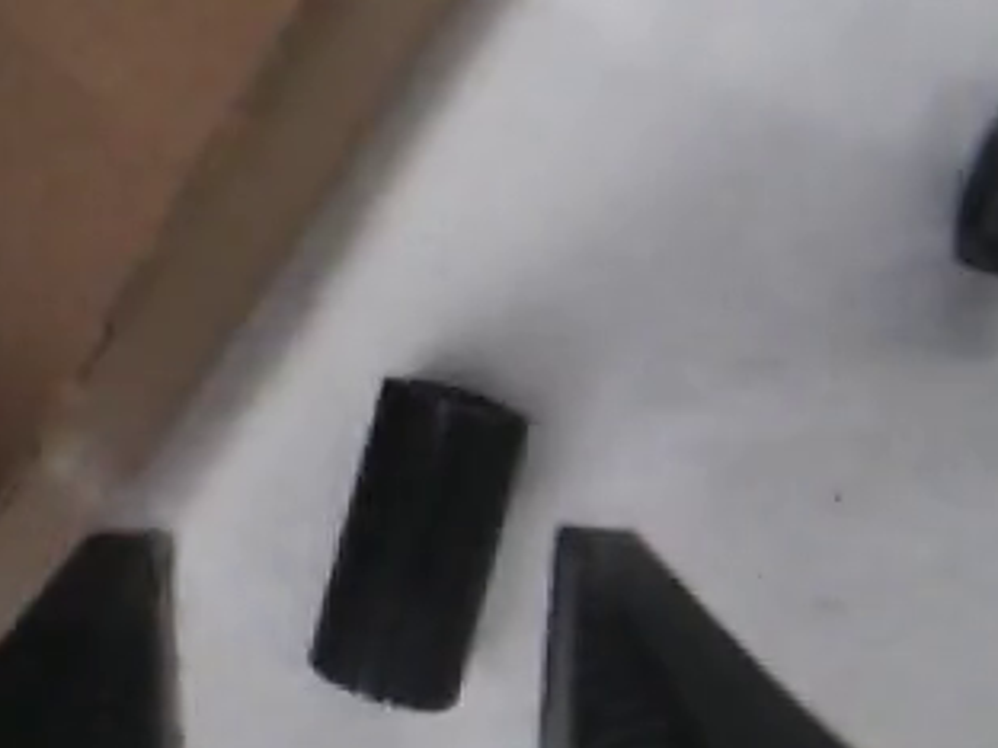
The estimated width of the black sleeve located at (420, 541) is 17 mm.
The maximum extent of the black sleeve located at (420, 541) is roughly 35 mm.
